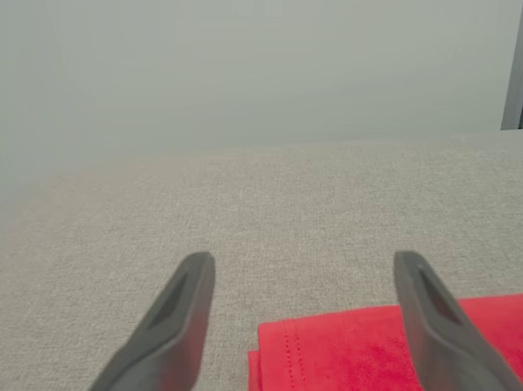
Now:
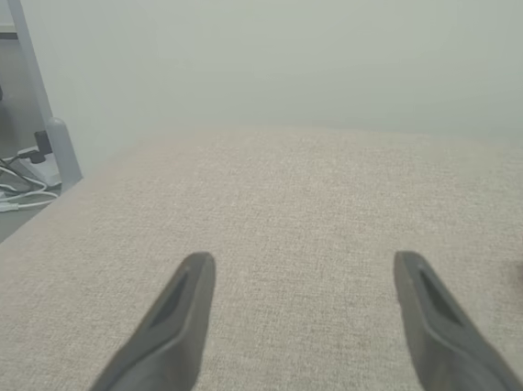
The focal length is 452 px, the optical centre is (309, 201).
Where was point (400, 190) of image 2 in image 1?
[317, 225]
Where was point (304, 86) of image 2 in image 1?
[217, 97]
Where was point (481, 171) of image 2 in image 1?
[410, 186]
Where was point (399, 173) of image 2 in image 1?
[316, 201]
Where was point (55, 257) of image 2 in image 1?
out of view
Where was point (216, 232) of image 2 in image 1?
[81, 322]
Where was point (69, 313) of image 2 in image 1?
out of view
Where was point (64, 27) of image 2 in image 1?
out of view
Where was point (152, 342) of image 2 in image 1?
on the gripper
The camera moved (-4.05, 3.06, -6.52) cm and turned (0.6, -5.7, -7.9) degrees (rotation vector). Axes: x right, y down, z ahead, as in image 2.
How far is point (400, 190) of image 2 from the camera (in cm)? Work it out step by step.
Match in image 1: (317, 225)
Lens distortion: small
Corrected for the turn = (317, 225) rotated by (-0.6, 5.7, 7.9) degrees = (358, 234)
Parallax in y = 234 - 190 = 44 px
Pixels from centre = 234 - 201 = 33 px
Depth = (focal length × move down - pixels from centre × move ahead) / parallax = (452 × 3.06 - 33 × (-6.52)) / 44 = (1383.12 - (-215.16)) / 44 = 1598.28 / 44 = 36.3 cm
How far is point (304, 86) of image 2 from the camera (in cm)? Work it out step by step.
Match in image 1: (217, 97)
Lens distortion: small
Corrected for the turn = (217, 97) rotated by (-0.6, 5.7, 7.9) degrees = (278, 95)
Parallax in x = 278 - 304 = -26 px
Pixels from centre = 278 - 309 = -31 px
Depth = (focal length × move right - pixels from centre × move ahead) / parallax = (452 × (-4.05) - (-31) × (-6.52)) / (-26) = (-1830.6 - 202.12) / (-26) = -2032.72 / (-26) = 78.2 cm
